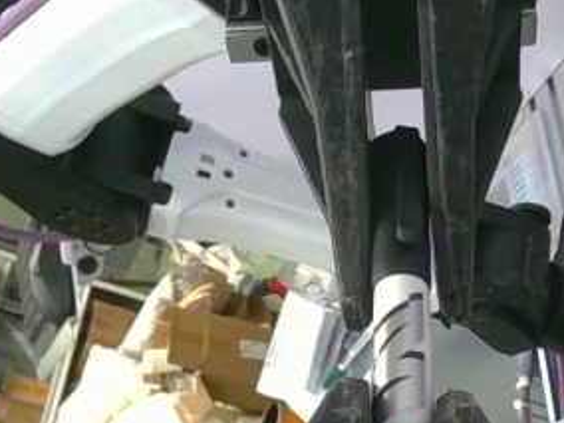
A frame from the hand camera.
Given pixel (229, 122) and pixel (473, 388), return the one farther from the camera.
=> pixel (229, 122)
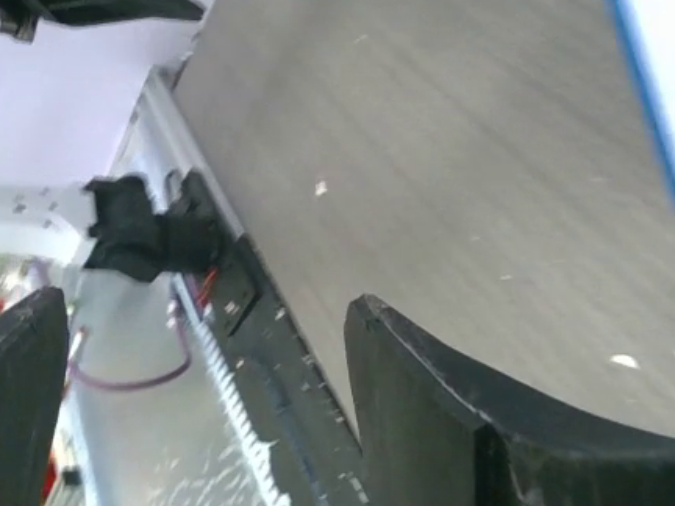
Given pixel (625, 189) and pixel (411, 272), return the one farther from the camera.
=> pixel (411, 272)
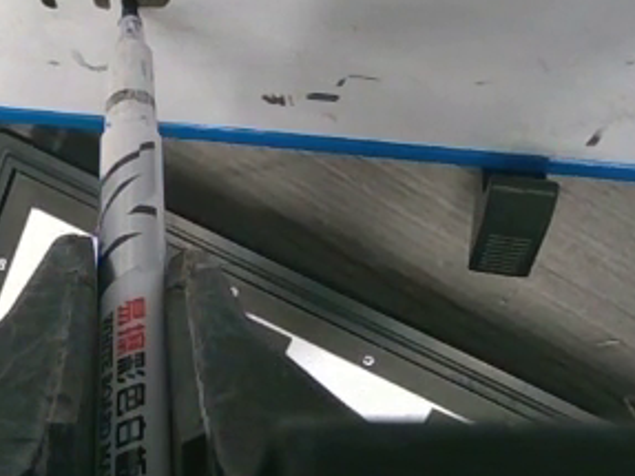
Given pixel (120, 87) and pixel (102, 83), return the one farther from the camera.
=> pixel (102, 83)
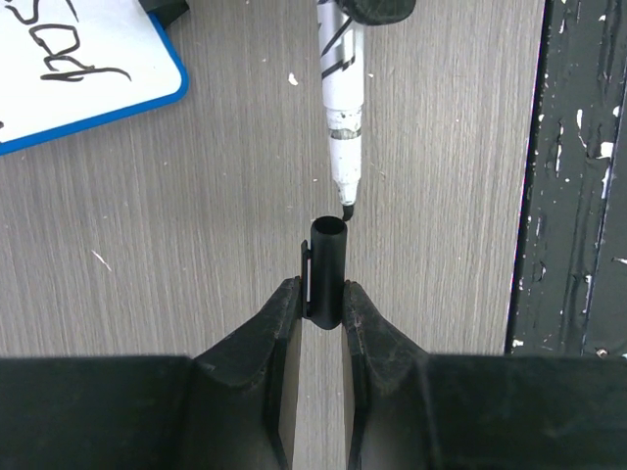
Given pixel (386, 119) and pixel (154, 288), return the one farther from the camera.
=> pixel (154, 288)
